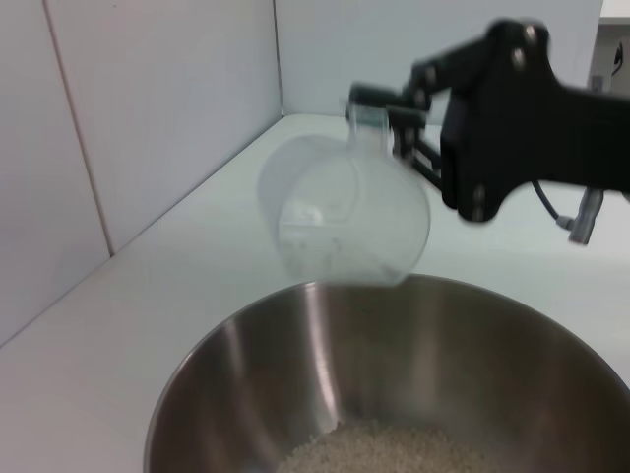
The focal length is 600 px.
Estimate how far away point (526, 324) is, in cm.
33.2
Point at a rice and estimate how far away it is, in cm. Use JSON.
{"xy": [372, 447], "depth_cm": 36.1}
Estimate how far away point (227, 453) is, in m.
0.327
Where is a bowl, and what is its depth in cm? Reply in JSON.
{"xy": [425, 352], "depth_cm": 36.9}
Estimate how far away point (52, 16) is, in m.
0.454
